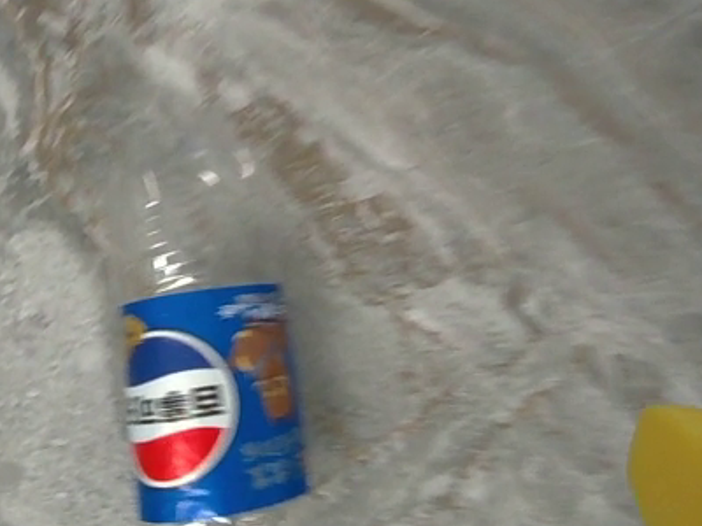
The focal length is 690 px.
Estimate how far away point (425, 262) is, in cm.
31.0
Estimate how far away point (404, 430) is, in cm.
29.0
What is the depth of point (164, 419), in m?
0.24
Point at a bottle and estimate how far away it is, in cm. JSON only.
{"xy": [211, 395], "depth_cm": 23.6}
